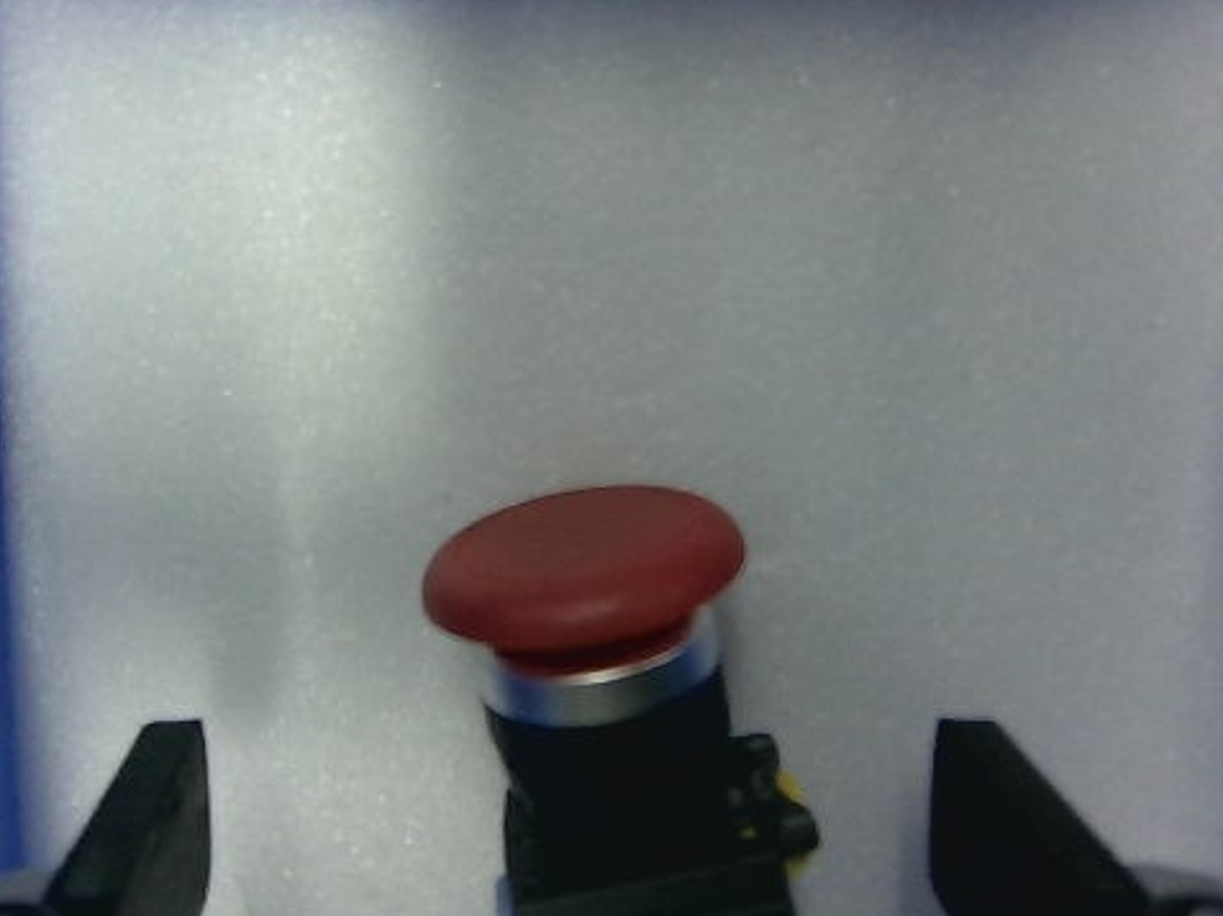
Input: To grasp the red button, what opening width is needed?
Output: 3.7 cm
Input: Which of the red button and the white foam is at the greater distance from the camera?
Output: The white foam
